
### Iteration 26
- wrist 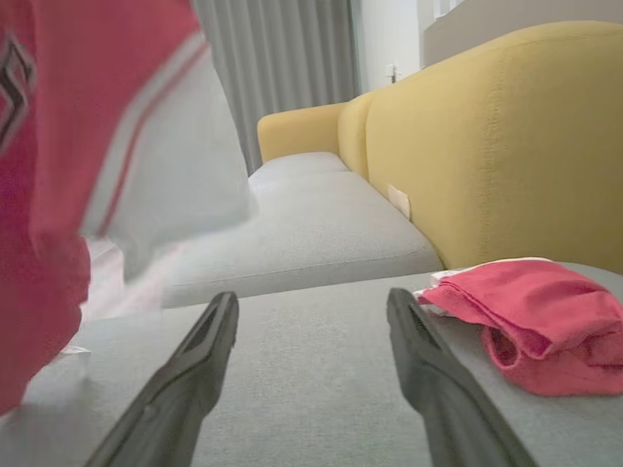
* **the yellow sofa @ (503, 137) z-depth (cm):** 56.1
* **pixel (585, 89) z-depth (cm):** 53.2
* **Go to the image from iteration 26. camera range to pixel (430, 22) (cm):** 171.6
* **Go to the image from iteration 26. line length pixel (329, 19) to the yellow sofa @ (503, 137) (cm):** 348.5

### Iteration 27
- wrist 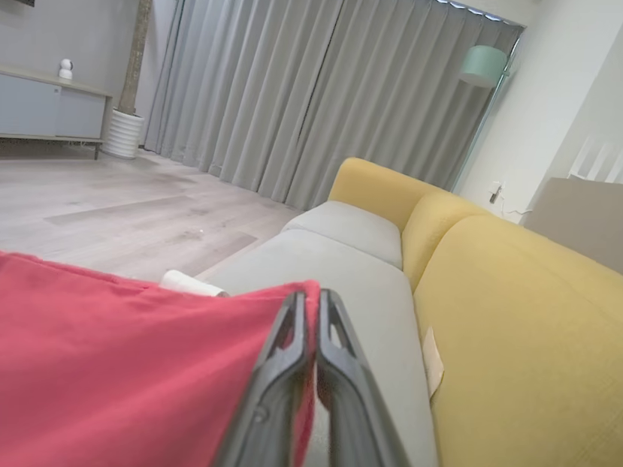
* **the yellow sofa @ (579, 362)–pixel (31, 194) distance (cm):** 225.4
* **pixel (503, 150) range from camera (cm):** 229.5
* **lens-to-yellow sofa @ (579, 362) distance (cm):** 41.8
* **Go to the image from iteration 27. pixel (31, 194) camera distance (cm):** 183.5

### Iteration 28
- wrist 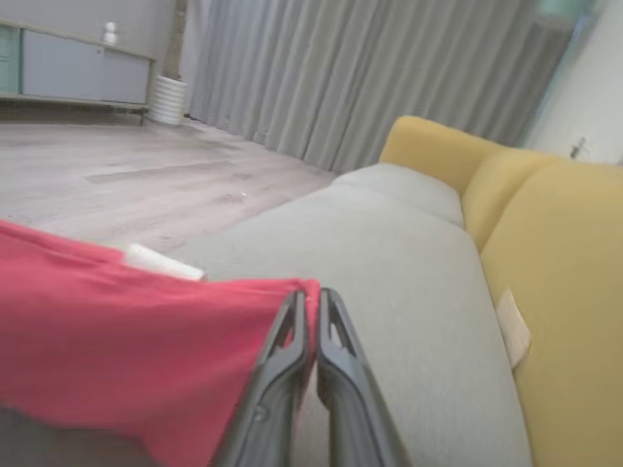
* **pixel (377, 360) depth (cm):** 42.3
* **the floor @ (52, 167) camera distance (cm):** 163.0
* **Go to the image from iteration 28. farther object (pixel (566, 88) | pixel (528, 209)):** pixel (566, 88)

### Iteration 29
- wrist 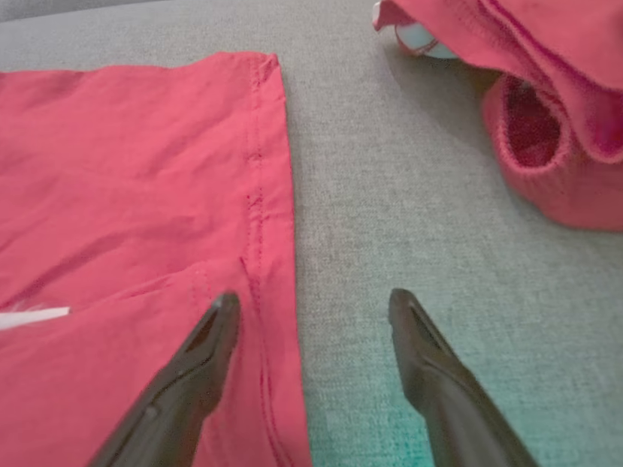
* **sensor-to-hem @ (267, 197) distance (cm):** 14.1
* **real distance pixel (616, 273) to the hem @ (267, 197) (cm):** 13.0
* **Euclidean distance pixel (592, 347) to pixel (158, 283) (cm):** 14.1
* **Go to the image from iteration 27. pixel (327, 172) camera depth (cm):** 371.0
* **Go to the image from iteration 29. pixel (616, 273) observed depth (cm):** 13.1

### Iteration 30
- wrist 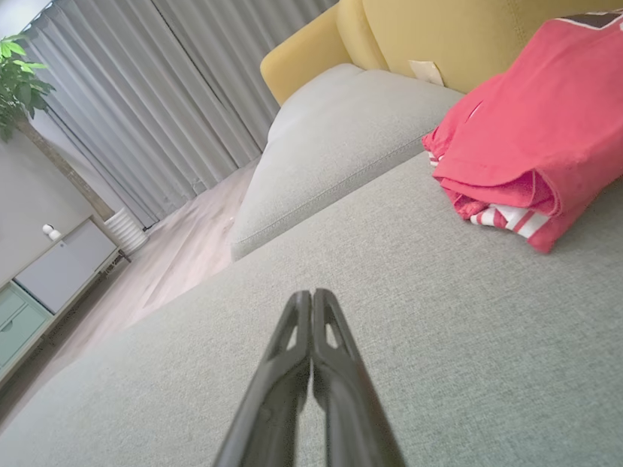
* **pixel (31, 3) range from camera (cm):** 325.8
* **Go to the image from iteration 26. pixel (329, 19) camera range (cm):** 354.6

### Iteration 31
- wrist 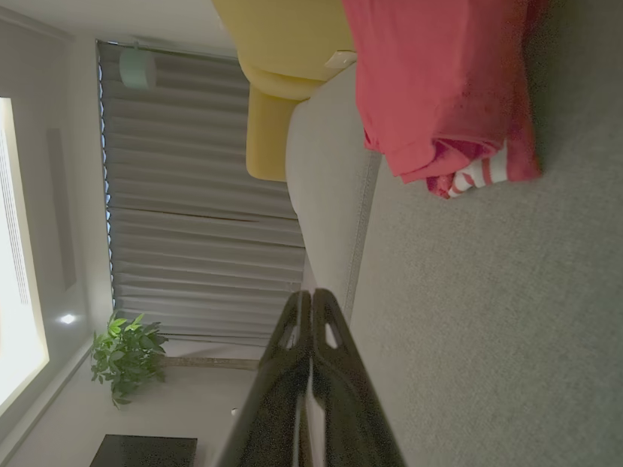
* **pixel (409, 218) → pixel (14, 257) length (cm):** 334.5
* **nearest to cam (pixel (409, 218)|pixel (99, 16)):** pixel (409, 218)
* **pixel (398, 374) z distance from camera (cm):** 27.5
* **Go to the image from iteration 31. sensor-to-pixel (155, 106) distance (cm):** 360.0
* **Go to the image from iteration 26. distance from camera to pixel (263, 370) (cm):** 31.0
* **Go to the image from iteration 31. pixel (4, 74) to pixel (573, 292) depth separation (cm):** 244.9
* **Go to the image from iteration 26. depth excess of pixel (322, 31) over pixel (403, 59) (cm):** 151.1
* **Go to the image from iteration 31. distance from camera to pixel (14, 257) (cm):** 270.6
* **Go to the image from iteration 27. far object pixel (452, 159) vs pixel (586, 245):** pixel (452, 159)
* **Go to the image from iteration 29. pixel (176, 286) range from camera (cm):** 11.3
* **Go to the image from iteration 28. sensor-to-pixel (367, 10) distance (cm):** 325.9
